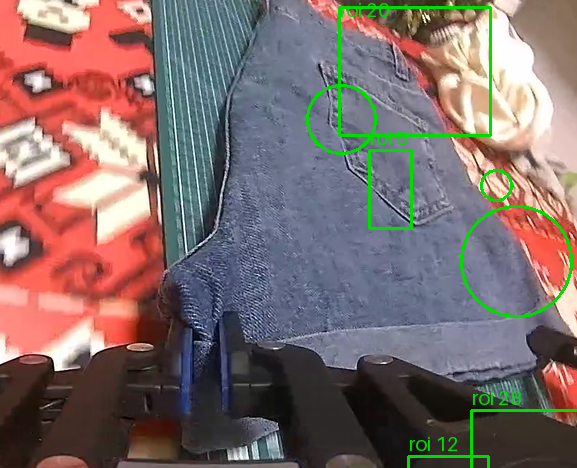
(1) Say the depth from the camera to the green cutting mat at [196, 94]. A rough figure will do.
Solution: 292 mm
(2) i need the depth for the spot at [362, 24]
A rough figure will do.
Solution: 565 mm
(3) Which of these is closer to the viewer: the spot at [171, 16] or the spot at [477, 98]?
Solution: the spot at [171, 16]
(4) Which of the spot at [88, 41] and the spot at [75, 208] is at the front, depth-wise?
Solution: the spot at [75, 208]
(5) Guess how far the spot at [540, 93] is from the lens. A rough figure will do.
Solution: 511 mm
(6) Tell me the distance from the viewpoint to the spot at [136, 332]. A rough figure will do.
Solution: 185 mm
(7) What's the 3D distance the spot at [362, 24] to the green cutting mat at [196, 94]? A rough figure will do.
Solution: 357 mm
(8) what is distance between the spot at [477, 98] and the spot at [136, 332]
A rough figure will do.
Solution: 465 mm
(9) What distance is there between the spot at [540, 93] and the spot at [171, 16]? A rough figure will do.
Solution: 429 mm
